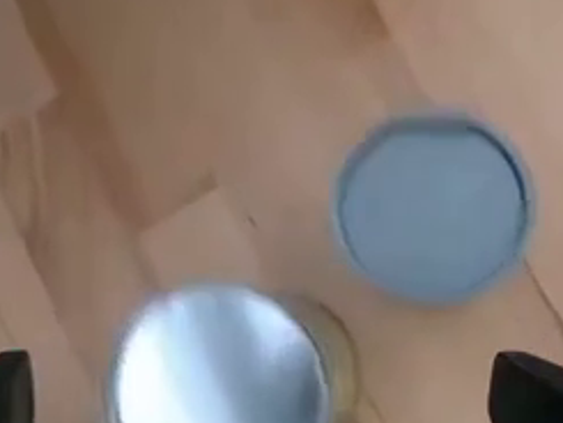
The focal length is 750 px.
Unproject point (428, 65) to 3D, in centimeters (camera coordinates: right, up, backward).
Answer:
(5.8, 5.8, -31.2)

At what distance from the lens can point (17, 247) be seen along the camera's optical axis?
33.4 cm

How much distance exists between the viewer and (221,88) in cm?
32.6

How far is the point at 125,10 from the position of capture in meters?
0.34

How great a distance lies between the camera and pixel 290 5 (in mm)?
326

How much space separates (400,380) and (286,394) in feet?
0.33

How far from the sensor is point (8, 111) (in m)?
0.34

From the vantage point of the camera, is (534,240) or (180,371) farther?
(534,240)

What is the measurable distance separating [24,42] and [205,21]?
3.54 inches

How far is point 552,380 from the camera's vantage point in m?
0.10

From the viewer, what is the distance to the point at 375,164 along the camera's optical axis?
0.26 meters

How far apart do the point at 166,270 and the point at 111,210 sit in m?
0.04

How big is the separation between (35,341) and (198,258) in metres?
0.09

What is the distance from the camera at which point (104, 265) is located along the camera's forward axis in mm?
324

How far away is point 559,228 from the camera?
294mm

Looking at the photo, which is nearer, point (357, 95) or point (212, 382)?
point (212, 382)

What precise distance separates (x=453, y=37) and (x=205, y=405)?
184 millimetres

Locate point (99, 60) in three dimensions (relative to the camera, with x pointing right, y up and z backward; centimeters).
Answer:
(-8.4, 6.9, -33.9)

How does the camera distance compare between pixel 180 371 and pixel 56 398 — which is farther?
pixel 56 398

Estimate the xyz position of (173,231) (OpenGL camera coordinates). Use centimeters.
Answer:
(-4.7, -0.9, -32.1)

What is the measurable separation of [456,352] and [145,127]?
16.1 centimetres

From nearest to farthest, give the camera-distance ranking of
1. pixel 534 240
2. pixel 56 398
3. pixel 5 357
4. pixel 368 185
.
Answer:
pixel 5 357 → pixel 368 185 → pixel 534 240 → pixel 56 398

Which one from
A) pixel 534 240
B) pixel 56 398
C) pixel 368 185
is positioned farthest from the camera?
pixel 56 398
